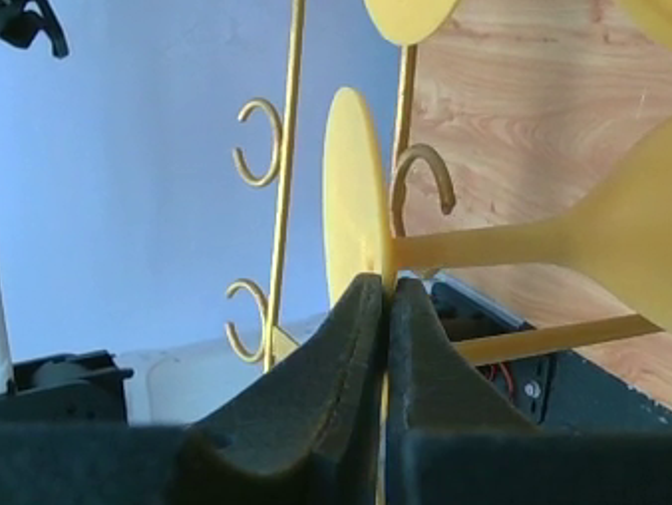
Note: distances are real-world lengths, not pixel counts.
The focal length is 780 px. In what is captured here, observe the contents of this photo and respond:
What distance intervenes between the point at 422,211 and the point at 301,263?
203 mm

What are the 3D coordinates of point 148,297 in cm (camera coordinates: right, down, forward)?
(-21.3, 4.9, 92.6)

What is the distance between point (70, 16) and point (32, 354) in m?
0.368

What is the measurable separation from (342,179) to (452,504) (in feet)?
0.473

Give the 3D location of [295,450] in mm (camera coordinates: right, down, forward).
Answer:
(-3, 18, 71)

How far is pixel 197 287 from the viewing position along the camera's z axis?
0.946 m

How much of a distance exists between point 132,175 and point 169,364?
1.091ft

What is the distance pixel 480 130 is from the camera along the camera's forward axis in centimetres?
74.5

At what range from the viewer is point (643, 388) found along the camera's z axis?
567 millimetres

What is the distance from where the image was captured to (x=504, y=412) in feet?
0.275

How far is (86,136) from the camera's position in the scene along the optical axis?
84.4cm

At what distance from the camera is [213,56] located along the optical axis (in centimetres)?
86.8

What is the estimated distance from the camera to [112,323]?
0.920 m

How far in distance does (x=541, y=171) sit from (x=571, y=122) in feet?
0.188

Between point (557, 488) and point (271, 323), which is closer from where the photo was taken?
point (557, 488)

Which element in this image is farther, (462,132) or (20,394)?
(462,132)

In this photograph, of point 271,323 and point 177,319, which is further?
point 177,319

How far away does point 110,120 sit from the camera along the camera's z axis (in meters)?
0.848

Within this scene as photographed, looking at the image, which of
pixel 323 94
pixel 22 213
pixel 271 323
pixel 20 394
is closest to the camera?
pixel 271 323

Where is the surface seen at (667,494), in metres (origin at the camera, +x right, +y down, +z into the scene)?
(0.014, 0.010, 0.031)

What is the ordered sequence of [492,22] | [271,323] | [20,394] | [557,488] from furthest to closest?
1. [492,22]
2. [20,394]
3. [271,323]
4. [557,488]

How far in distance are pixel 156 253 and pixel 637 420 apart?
0.564 m

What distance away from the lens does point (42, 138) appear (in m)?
0.828
